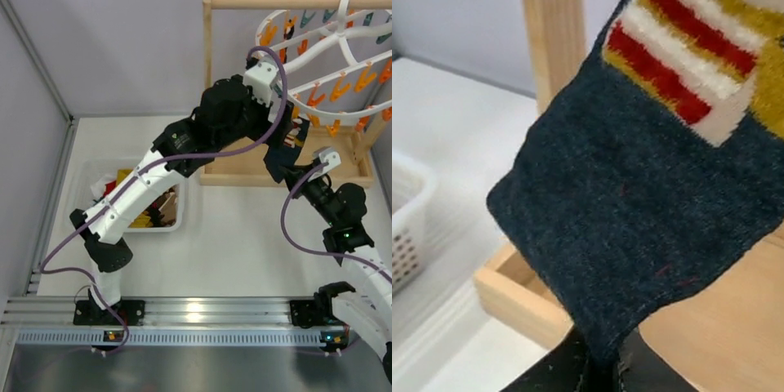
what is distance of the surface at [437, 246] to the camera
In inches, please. 21in.
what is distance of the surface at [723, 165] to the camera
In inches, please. 4in.
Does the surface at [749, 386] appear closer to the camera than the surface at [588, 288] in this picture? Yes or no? No.
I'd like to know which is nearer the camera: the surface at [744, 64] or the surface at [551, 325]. The surface at [744, 64].
